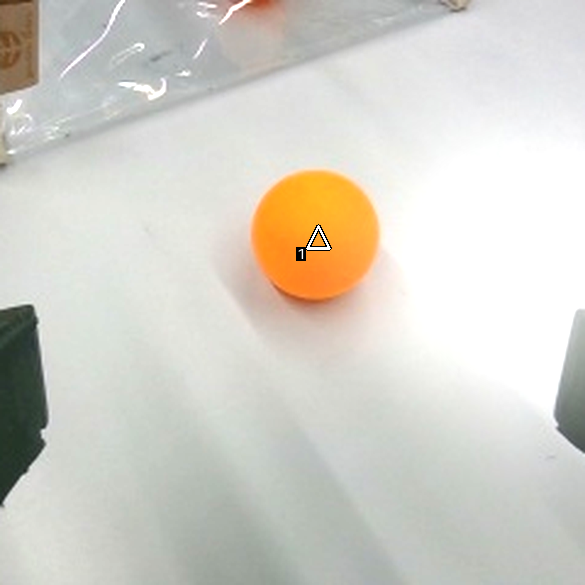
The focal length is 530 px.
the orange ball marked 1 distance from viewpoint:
15.3 centimeters
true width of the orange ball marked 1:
3.8 centimeters
